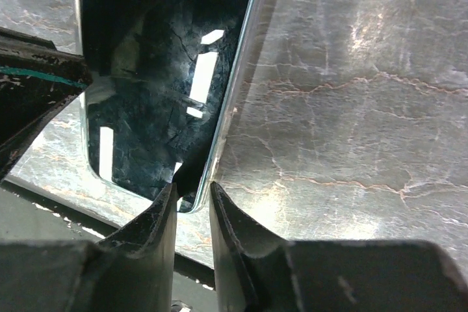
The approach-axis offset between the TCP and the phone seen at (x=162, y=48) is 0.028 m.
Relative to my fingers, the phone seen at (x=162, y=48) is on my left.
